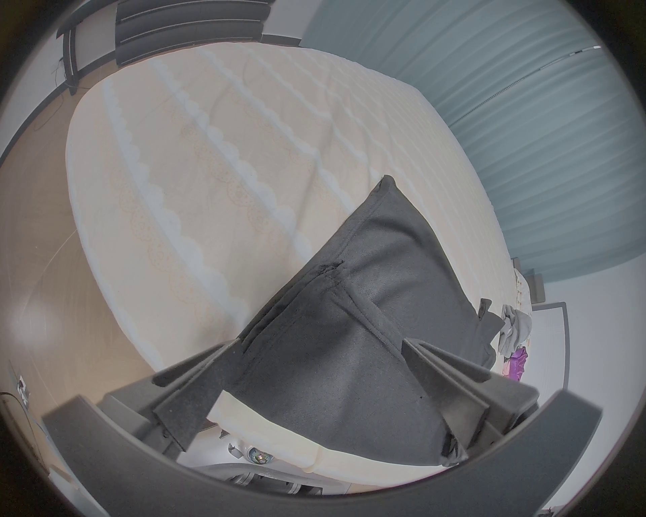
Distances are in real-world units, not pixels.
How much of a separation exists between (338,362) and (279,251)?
10.9cm

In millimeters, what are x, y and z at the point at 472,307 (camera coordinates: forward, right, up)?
(288, 315, -103)

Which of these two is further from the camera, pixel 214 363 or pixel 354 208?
pixel 354 208

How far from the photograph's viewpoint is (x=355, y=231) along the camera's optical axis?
0.590ft

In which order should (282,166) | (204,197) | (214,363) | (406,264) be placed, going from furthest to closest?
(406,264), (282,166), (204,197), (214,363)

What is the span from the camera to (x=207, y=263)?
113mm

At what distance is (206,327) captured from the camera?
0.342 feet

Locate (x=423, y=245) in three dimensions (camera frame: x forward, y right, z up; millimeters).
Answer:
(230, 145, 19)

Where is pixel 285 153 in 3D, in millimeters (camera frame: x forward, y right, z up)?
(164, -39, 111)

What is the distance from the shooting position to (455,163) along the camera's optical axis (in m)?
0.518

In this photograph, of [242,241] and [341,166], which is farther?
[341,166]

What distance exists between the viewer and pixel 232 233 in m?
0.126

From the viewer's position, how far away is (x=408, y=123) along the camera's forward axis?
1.224ft

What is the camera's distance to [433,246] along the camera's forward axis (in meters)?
0.237

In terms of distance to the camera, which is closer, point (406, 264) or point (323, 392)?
point (323, 392)

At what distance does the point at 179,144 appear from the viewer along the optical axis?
0.113 m

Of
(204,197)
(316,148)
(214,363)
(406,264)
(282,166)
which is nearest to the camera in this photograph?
(214,363)

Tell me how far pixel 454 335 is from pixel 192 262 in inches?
14.62

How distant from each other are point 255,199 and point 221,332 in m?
0.109

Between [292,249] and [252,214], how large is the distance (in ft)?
0.147

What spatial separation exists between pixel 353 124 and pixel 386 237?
198 millimetres

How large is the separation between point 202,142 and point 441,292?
358 millimetres

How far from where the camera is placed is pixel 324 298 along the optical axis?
147 millimetres
